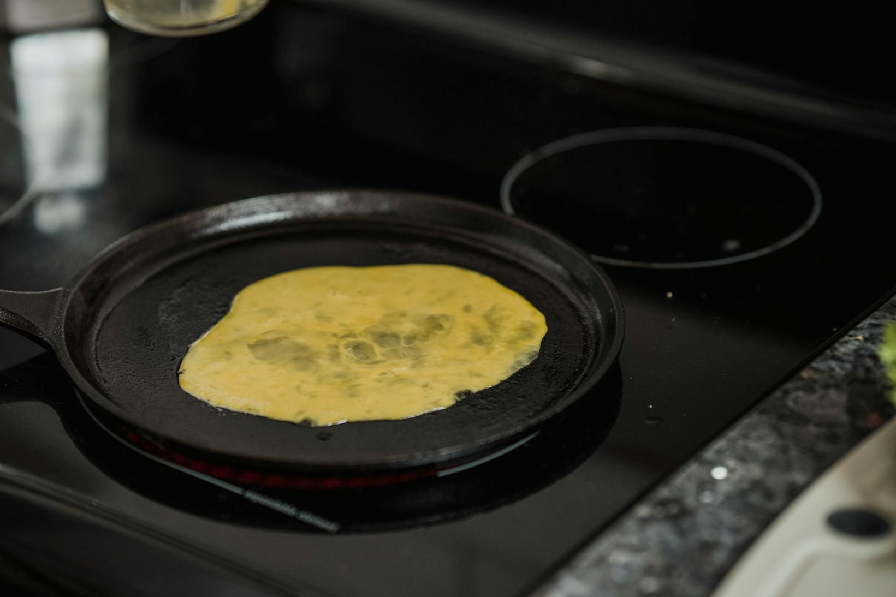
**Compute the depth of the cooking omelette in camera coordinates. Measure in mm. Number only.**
825

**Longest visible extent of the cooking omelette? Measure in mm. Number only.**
168

